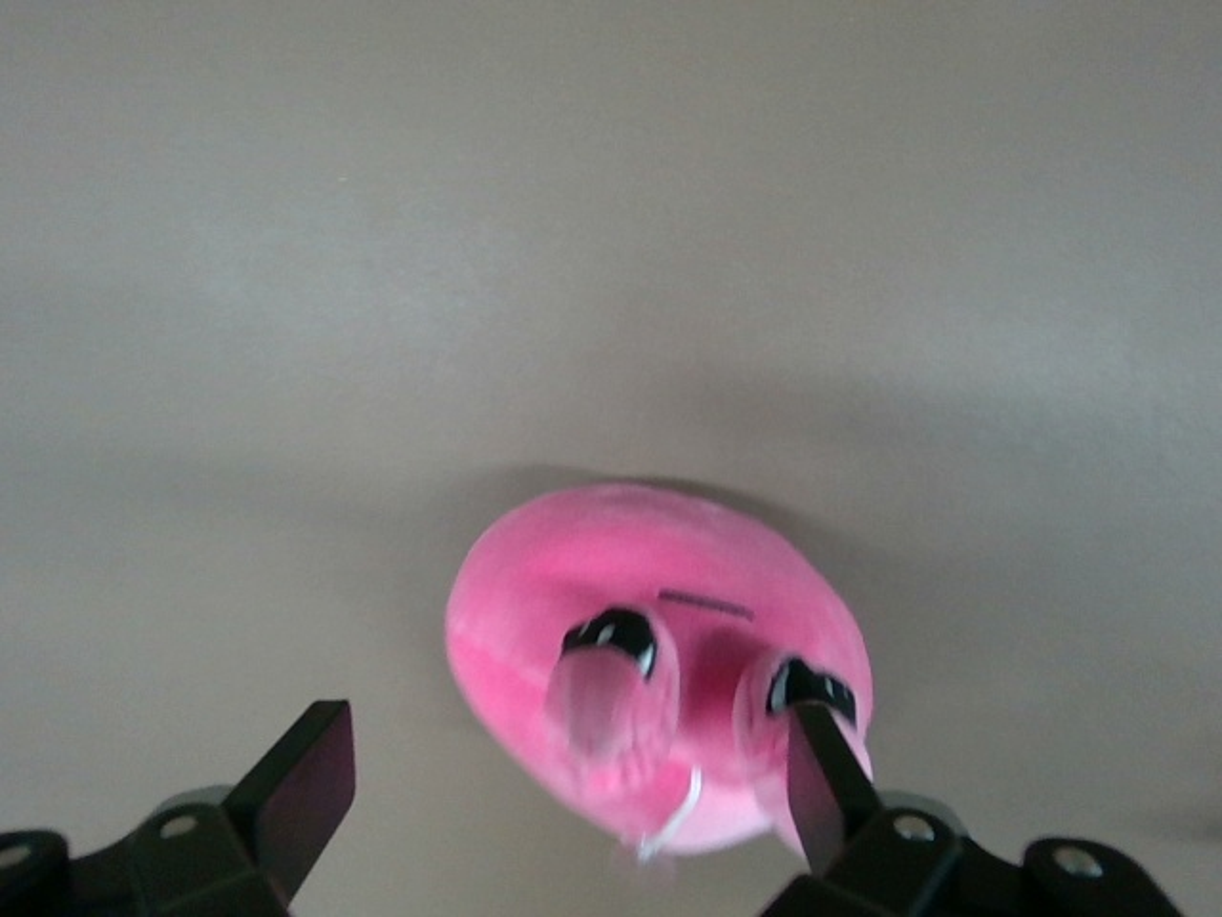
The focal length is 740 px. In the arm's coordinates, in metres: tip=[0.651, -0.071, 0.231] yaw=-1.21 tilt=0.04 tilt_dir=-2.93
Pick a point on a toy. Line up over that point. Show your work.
Toy: at (650, 633)
Going straight down, the gripper lands at: (586, 633)
Offset right in the image ≈ 0.021 m
Offset up in the image ≈ -0.001 m
Image right, in the arm's axes = (cos(yaw), sin(yaw)) = (cos(-1.21), sin(-1.21)) = (0.353, -0.936)
Image up, in the arm's axes = (-sin(yaw), cos(yaw)) = (0.936, 0.353)
Move = offset right × image right + offset up × image up = 0.021 × (0.353, -0.936) + (-0.001) × (0.936, 0.353) = (0.006, -0.020) m
New position = tip + move = (0.651, -0.071) + (0.006, -0.020) = (0.657, -0.091) m
Length of the move = √(0.006² + (-0.020)²) = 0.021 m
Lined up already (within 0.02 m)? 0.021 ≥ 0.02, so no
